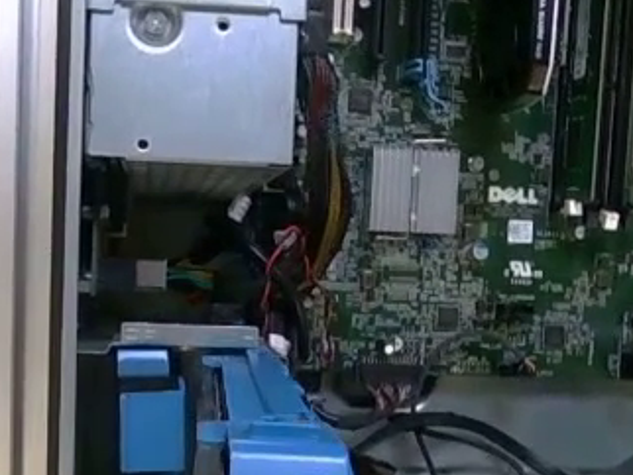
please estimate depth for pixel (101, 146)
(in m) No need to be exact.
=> roughly 0.23 m
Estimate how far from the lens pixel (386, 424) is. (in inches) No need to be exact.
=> roughly 16 in
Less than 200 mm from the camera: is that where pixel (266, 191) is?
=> no
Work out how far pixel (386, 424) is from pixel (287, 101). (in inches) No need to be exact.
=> roughly 8 in
